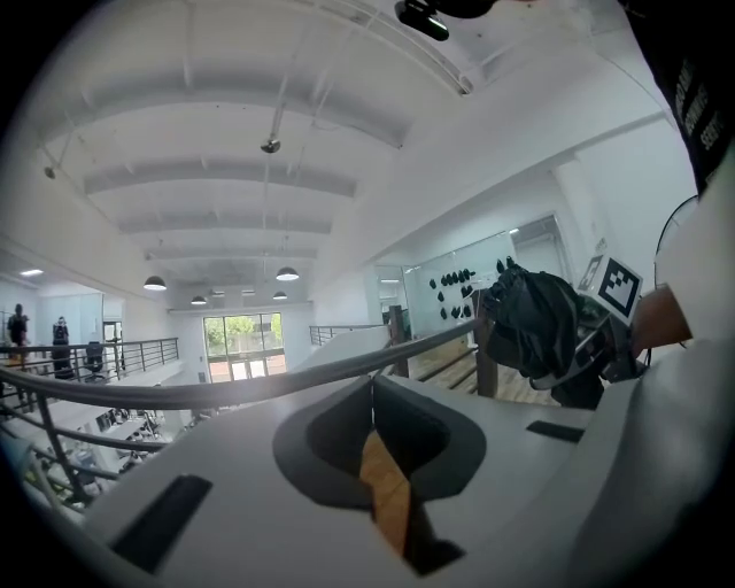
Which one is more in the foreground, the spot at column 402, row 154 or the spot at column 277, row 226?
spot at column 402, row 154
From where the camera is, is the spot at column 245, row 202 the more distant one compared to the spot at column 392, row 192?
Yes
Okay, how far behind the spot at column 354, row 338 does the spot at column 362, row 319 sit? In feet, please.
4.7
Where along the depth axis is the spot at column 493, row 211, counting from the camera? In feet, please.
6.0
